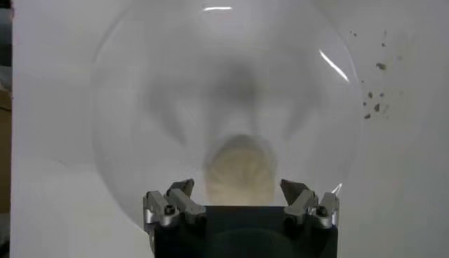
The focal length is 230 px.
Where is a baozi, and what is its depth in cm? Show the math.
Location: (242, 168)
Opposite edges: (204, 170), (275, 170)
Apparent size = 275 - 204 = 71 px
Physical size ≈ 9.0 cm
Distance from the camera = focal length * physical size / apparent size = 230 * 9.0 / 71 = 29.2 cm
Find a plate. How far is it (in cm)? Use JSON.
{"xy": [154, 91], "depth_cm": 26.7}
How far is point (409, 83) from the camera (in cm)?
31.7
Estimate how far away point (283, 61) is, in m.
0.284
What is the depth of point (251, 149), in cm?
28.8
